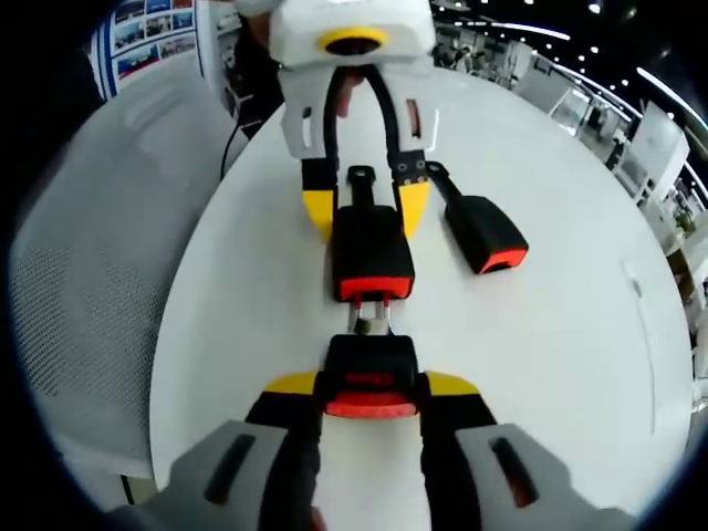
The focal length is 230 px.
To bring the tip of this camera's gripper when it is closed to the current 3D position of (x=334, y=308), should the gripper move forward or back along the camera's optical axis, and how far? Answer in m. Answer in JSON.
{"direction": "forward", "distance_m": 0.026}

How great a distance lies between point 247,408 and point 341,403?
2.76 inches

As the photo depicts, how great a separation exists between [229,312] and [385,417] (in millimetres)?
123

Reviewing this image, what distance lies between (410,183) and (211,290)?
0.166 meters

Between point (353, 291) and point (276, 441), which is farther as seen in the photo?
point (353, 291)

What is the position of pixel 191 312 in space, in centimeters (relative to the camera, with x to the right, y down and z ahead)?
(-12.9, 3.2, 14.2)

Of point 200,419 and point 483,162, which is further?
point 483,162

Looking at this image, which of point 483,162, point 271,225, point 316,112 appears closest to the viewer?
point 316,112

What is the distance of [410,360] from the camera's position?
0.105 metres

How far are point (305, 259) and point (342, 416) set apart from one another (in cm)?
11.4

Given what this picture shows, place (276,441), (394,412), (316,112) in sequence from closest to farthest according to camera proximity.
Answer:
(276,441) < (394,412) < (316,112)

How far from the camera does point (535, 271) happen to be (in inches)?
6.83

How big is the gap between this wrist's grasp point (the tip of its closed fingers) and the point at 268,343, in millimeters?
66

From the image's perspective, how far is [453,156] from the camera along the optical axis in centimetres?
26.9

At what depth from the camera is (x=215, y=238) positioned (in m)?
0.181

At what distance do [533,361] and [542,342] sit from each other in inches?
0.77

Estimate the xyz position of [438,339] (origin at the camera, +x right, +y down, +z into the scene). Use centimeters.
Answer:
(5.0, 4.4, 14.1)

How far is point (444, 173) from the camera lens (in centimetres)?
23.4

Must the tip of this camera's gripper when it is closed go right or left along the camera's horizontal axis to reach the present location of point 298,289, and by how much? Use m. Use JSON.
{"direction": "left", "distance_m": 0.048}

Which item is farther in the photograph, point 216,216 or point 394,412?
point 216,216

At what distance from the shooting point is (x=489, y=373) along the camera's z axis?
5.03 inches

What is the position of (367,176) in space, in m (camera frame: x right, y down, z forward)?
(0.006, -0.093, 0.218)

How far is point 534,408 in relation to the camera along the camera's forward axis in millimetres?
110

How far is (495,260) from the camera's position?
0.153m

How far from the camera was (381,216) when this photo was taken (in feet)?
0.539

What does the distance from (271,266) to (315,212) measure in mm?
53

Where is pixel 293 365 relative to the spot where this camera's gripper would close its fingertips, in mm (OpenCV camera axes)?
(-45, -5, 4)
